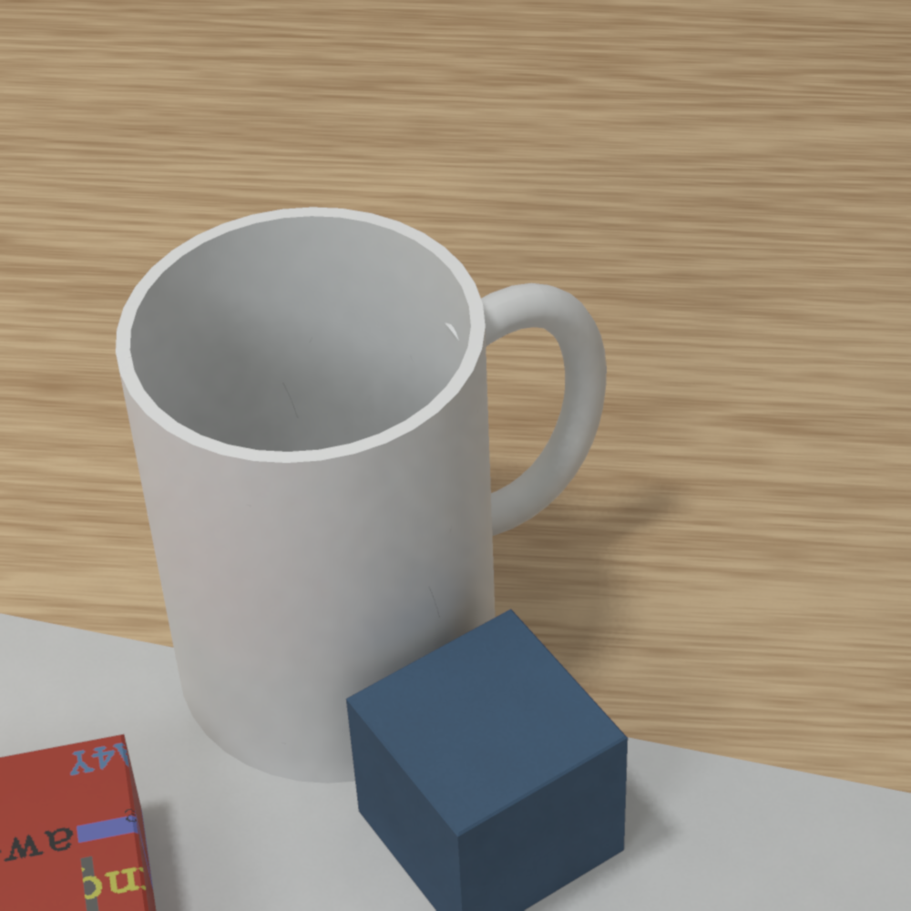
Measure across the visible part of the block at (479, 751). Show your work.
True size ≈ 6.2 cm
Endpoints: (422, 656), (561, 887)
Size in pixels = √((561 - 422)² + (887 - 656)²) = 270 px
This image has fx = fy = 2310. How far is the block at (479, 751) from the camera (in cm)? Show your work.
Distance = focal length · true size / size in pixels = 2310 · 6.2 / 270 = 53.0 cm
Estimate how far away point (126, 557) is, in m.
0.59
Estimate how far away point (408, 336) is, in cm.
53.3
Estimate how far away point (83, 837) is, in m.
0.50
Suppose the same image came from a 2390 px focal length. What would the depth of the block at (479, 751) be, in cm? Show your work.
Distance = focal length · true size / size in pixels = 2390 · 6.2 / 270 = 54.9 cm
